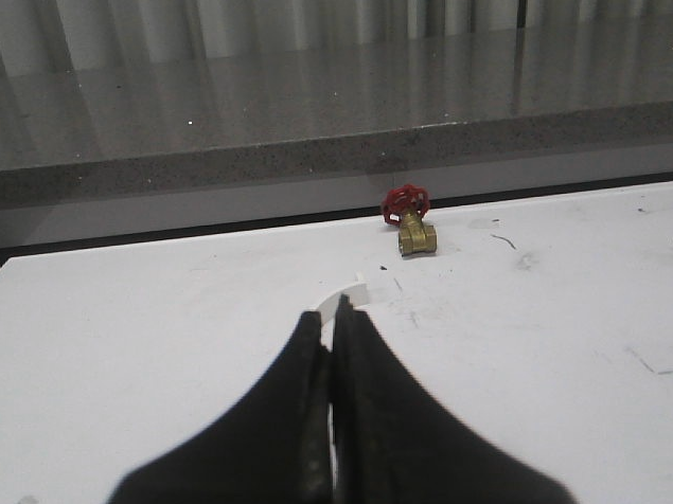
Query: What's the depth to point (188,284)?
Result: around 48.7 cm
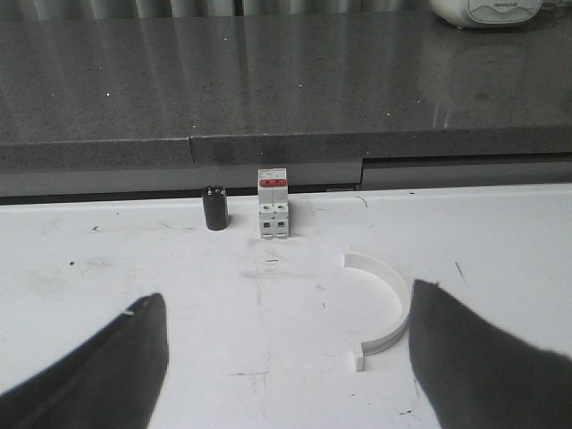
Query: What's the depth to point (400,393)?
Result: around 37.7 cm
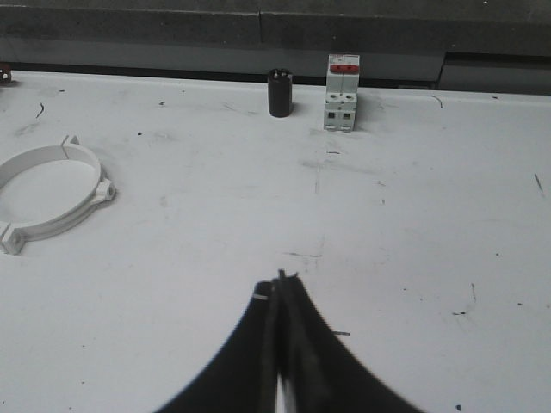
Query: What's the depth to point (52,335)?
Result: around 34.0 cm
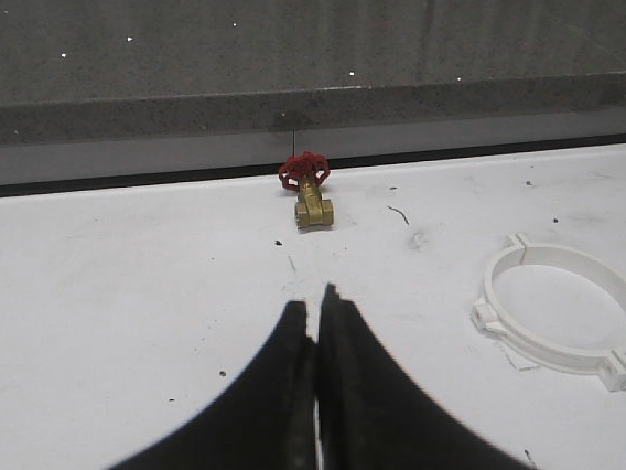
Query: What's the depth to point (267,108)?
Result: around 52.9 cm
